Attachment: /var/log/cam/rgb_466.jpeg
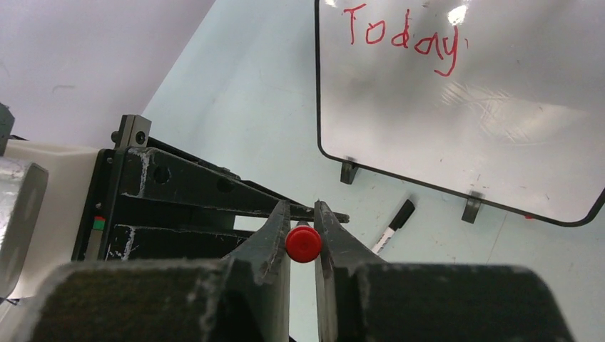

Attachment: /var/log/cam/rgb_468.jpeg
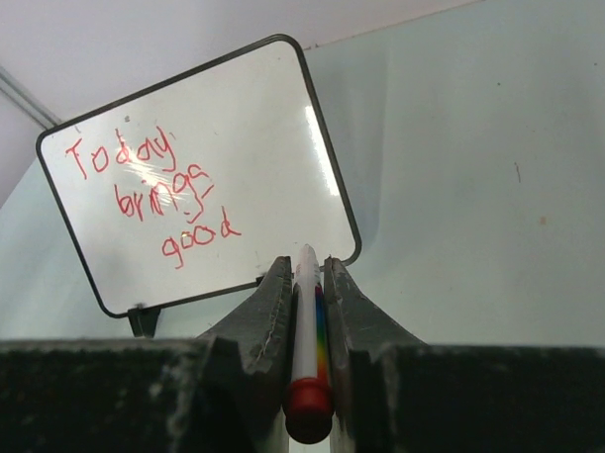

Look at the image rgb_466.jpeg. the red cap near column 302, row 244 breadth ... 0.01m.
